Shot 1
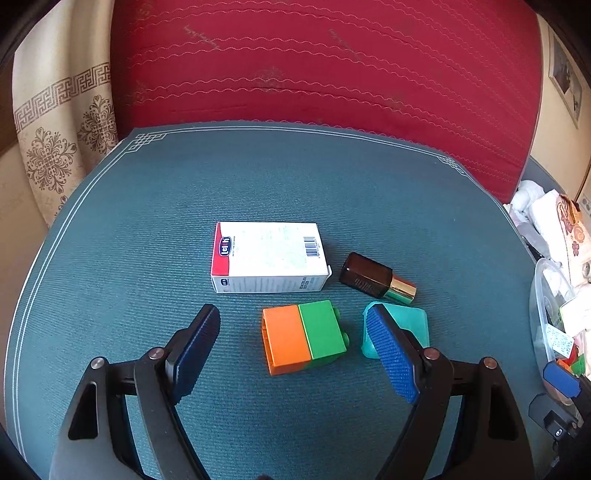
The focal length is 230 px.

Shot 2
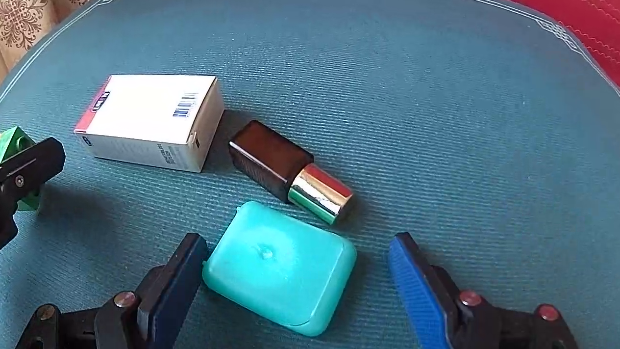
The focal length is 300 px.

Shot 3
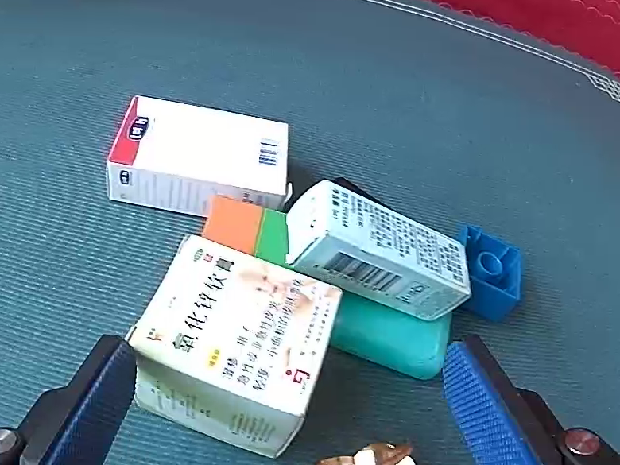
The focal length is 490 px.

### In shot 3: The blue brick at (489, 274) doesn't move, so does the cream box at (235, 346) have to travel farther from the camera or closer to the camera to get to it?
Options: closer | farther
farther

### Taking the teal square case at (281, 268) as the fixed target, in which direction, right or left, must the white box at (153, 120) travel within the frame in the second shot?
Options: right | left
right

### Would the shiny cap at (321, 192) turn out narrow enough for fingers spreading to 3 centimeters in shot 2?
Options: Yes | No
Yes

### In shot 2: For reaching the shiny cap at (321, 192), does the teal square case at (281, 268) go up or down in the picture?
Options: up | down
up

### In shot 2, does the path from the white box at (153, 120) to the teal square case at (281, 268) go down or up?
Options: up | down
down

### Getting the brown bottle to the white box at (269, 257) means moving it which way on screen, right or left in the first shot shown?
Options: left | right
left

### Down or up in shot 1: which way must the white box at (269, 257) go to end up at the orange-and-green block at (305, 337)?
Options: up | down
down

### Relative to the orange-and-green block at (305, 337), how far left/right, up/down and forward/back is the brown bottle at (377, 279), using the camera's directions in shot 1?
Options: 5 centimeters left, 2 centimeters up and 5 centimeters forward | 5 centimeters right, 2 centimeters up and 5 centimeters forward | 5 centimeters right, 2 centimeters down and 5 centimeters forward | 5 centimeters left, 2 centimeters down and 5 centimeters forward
5 centimeters right, 2 centimeters up and 5 centimeters forward

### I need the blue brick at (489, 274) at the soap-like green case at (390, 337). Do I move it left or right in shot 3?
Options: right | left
left

